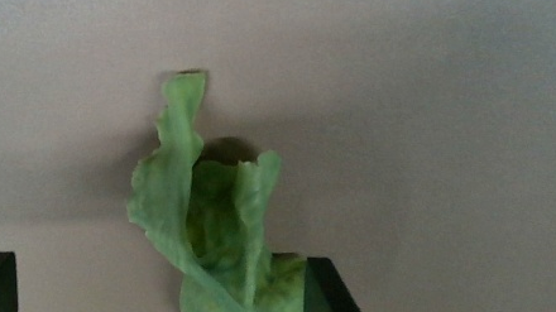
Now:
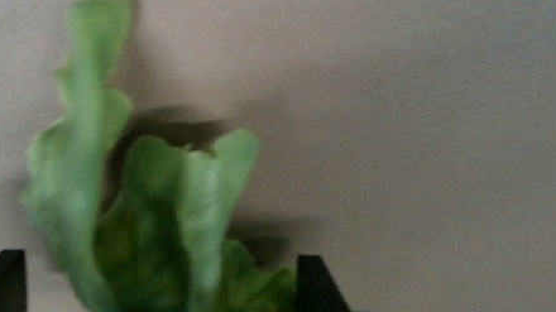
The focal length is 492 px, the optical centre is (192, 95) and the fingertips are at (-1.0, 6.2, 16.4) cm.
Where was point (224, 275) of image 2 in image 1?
[264, 248]
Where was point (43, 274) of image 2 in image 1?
[117, 243]
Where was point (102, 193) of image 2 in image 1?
[189, 196]
